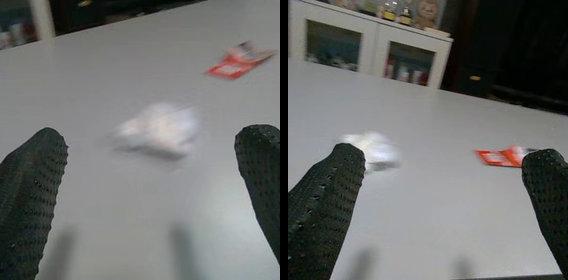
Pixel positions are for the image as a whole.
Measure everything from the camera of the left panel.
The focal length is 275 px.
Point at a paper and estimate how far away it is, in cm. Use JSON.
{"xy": [159, 128], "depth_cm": 24.3}
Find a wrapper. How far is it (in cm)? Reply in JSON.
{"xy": [240, 61], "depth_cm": 44.0}
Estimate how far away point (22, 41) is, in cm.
104.8
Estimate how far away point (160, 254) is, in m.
0.167
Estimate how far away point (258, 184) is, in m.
0.086
